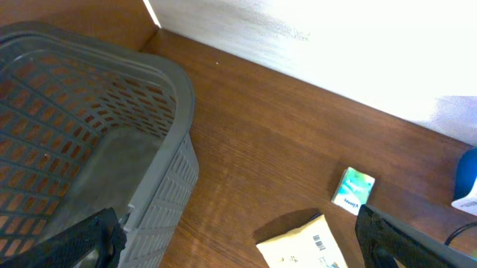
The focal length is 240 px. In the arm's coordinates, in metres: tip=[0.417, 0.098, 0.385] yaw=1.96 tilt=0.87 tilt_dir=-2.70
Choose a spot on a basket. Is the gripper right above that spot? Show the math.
Basket: pixel (171, 88)
Spot straight below the gripper: (251, 235)
Offset right in the image ~ -0.080 m
Offset up in the image ~ 0.140 m
Image right, in the arm's axes = (cos(yaw), sin(yaw)) = (cos(1.96), sin(1.96)) = (-0.379, 0.925)
Image up, in the arm's axes = (-sin(yaw), cos(yaw)) = (-0.925, -0.379)
Move = offset right * image right + offset up * image up = -0.080 * (-0.379, 0.925) + 0.140 * (-0.925, -0.379) = (-0.099, -0.127) m
Goal = tip + move = (0.417, 0.098) + (-0.099, -0.127) = (0.318, -0.029) m
Distance to move = sqrt((-0.099)**2 + (-0.127)**2) = 0.161 m
Lined up (within 0.02 m)? 0.161 >= 0.02, so no
